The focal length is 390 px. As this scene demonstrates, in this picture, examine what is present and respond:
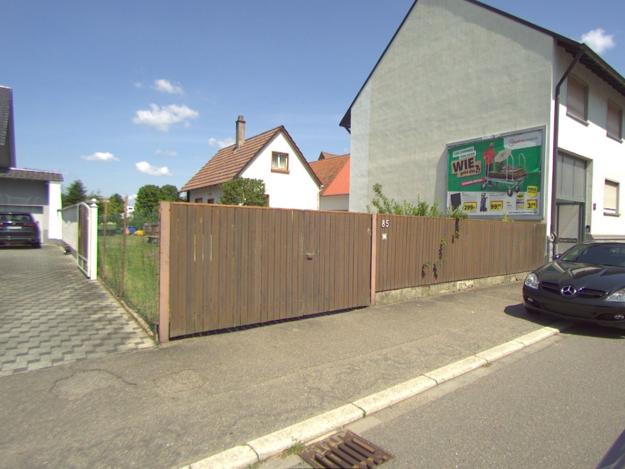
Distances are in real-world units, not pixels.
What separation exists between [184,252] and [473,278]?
687 centimetres

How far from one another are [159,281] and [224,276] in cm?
80

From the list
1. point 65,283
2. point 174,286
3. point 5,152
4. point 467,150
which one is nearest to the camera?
point 174,286

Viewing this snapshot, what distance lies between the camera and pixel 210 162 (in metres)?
26.6

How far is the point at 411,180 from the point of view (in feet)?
54.2

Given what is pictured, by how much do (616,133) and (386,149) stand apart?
937 cm

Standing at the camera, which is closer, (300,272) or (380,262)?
(300,272)

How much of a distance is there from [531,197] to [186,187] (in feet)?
67.2

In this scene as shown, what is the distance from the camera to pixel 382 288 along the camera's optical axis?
708cm

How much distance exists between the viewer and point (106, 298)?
722 centimetres

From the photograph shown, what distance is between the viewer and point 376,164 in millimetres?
18390

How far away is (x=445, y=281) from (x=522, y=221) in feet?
19.4

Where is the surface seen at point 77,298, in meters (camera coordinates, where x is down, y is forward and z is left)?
(1.10, 7.21, 4.20)

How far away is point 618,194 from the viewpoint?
16050 millimetres

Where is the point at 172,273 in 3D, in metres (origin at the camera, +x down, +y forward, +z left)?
(0.45, 4.74, 1.67)

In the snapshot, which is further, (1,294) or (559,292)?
(1,294)

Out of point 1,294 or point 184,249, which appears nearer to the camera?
point 184,249

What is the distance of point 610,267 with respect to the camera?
603cm

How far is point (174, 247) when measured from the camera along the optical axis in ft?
15.7

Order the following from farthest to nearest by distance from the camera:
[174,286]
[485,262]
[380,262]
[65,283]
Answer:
[485,262], [65,283], [380,262], [174,286]

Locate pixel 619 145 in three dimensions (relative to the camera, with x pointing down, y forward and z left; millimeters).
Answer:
(-3586, 15587, -12861)

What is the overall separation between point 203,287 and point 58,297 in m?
3.97

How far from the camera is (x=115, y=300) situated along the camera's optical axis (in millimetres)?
6976
